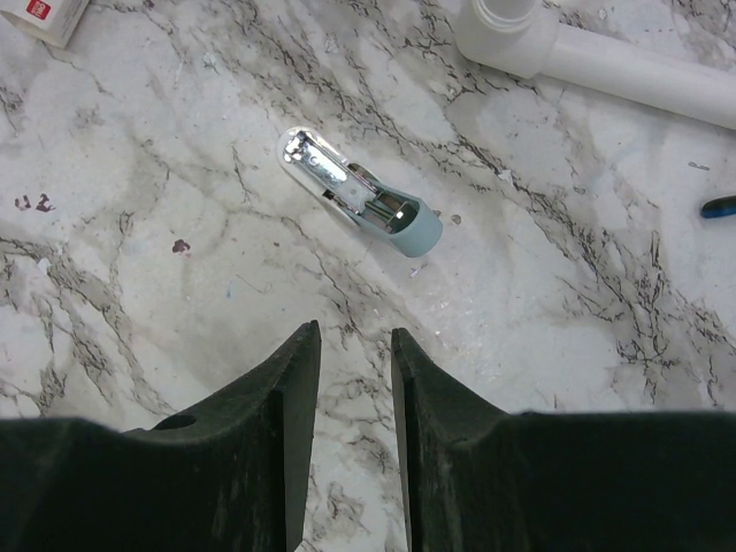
1. lateral offset of the white box at 50,20 from the gripper fingers? Answer in a sentence.
With respect to the gripper tips, the lateral displacement of the white box at 50,20 is 6.2 inches left.
2. What is the depth gap between the gripper fingertips and the white box at 50,20, along the approach direction only? Answer in a sentence.
Depth-wise, along the approach, the white box at 50,20 lies in front of the fingers by 6.6 inches.
